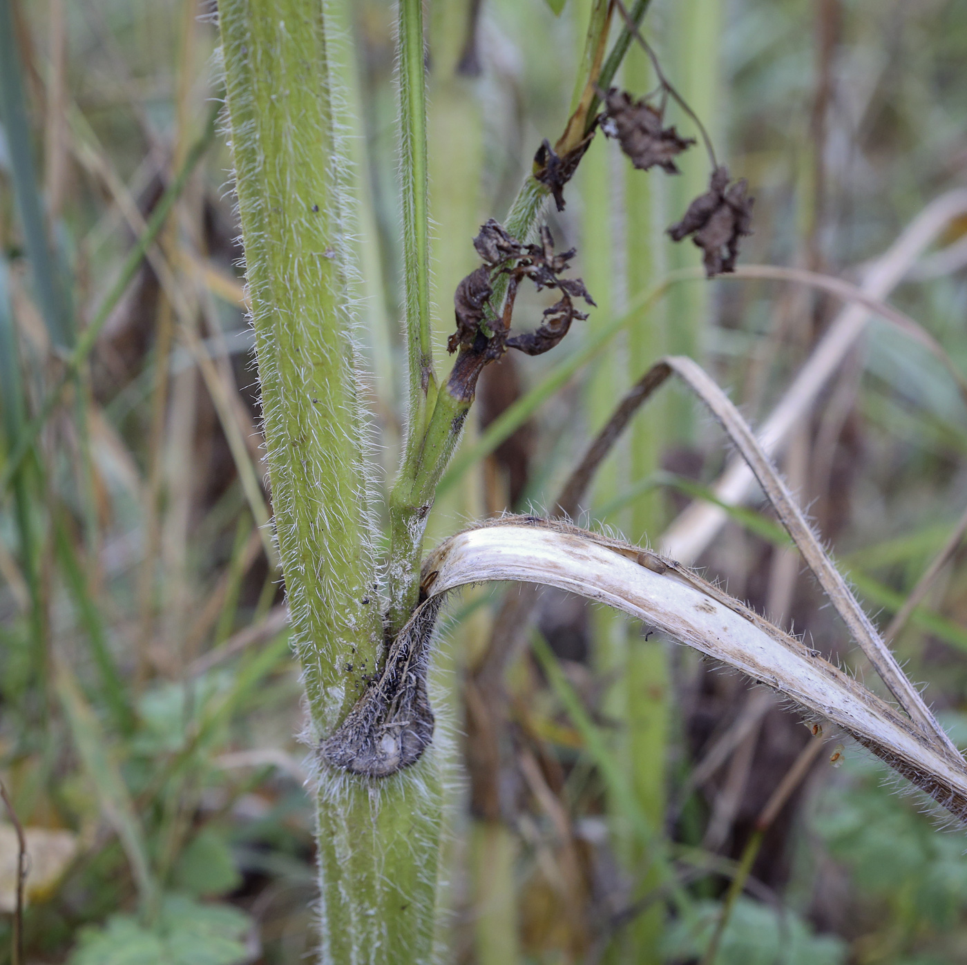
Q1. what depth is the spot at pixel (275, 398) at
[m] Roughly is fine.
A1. 0.18 m

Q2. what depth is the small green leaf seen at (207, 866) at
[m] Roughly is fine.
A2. 0.27 m

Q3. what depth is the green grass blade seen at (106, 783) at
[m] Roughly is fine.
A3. 0.26 m

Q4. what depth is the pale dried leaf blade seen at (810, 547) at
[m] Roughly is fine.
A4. 0.19 m

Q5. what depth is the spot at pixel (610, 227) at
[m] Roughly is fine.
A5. 0.29 m

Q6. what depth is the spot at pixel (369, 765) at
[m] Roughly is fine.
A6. 0.18 m

